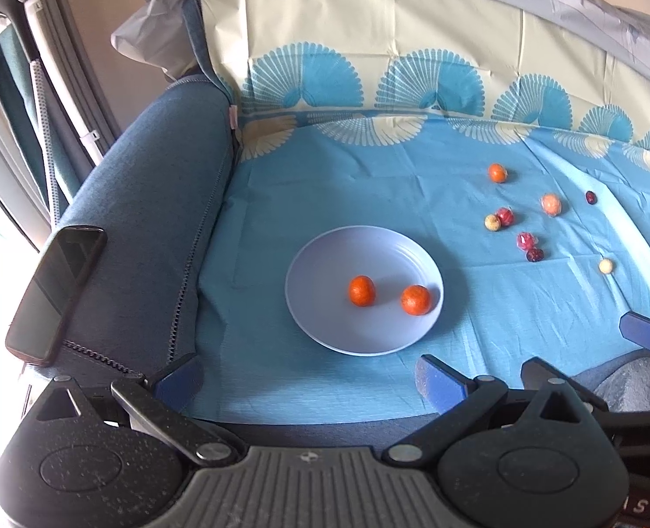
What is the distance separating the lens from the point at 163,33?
0.525m

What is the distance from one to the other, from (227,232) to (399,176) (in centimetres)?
31.8

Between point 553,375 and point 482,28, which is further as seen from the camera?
point 482,28

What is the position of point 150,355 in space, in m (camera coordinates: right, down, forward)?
(-0.179, 0.093, 0.292)

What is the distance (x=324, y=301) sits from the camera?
406mm

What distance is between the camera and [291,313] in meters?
0.375

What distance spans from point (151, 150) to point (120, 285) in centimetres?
23.8

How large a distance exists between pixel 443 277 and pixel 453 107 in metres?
0.469

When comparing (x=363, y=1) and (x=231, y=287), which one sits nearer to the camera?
(x=231, y=287)

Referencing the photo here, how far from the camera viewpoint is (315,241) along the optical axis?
0.448 meters

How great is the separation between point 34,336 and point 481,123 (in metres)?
0.876

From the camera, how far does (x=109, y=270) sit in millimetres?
286

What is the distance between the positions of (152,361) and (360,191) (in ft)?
1.378

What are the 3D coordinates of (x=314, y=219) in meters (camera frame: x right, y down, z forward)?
(-0.016, -0.071, 0.516)

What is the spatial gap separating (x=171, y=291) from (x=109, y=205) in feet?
0.445

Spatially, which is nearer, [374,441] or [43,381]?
[43,381]

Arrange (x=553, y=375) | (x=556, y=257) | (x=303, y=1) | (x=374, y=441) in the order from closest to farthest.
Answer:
1. (x=553, y=375)
2. (x=374, y=441)
3. (x=556, y=257)
4. (x=303, y=1)

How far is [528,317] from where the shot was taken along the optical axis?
37.6 centimetres

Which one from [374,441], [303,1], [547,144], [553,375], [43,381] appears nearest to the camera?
[553,375]

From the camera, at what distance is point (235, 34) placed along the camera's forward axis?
549 millimetres

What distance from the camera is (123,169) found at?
37.7cm

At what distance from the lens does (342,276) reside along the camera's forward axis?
1.418 ft

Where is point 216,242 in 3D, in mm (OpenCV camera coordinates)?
(-171, -35, 497)
